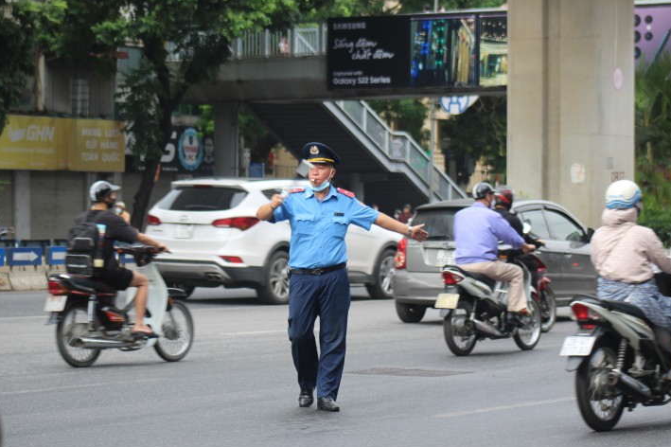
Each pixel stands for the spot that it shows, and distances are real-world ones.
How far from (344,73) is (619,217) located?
1073 inches

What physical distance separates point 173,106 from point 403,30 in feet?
21.2

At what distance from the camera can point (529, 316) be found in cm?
1381

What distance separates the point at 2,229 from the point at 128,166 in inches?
336

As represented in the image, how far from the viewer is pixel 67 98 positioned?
38723mm

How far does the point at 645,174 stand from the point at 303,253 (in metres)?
21.4

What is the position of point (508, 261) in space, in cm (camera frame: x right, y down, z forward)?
(189, 42, 1441)

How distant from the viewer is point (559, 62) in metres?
28.7

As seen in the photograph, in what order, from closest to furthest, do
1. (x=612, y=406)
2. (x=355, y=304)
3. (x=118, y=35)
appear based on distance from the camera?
(x=612, y=406), (x=355, y=304), (x=118, y=35)

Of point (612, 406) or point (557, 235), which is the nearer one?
point (612, 406)

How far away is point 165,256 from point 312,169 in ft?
33.4

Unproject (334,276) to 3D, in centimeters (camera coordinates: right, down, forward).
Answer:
(-1, 37, 927)

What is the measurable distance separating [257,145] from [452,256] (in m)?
33.4

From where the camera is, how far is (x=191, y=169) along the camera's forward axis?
45.3 meters

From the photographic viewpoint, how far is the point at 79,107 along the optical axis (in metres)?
39.1

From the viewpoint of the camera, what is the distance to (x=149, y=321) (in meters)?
12.1

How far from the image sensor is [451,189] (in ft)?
161

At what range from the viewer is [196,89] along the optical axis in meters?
39.4

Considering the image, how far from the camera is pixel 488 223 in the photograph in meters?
13.3

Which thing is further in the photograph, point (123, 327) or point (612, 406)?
point (123, 327)

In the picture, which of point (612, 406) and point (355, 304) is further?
point (355, 304)

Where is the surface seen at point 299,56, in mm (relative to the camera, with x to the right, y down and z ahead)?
(-999, -4640, 36679)

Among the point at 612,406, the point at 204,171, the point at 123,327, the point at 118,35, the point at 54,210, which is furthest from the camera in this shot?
the point at 204,171
